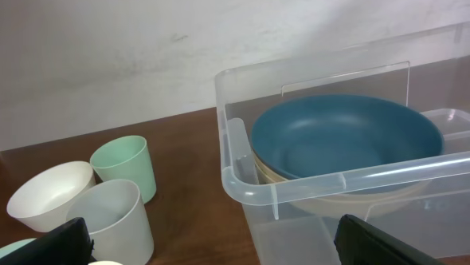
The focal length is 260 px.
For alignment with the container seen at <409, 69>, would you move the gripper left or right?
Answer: Right.
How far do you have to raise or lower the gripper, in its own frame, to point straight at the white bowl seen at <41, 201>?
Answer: Down by 19.1 centimeters.
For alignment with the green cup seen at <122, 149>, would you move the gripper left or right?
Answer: Left.
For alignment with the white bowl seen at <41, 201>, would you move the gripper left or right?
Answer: Left.
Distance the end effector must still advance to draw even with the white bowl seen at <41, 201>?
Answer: Approx. 24.3 centimeters.
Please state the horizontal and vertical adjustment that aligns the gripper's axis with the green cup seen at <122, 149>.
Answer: Left by 13.7 centimeters, down by 10.8 centimeters.
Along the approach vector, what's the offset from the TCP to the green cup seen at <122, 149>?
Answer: Approx. 26.0 centimeters.
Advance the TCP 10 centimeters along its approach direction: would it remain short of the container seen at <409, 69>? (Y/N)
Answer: Y.
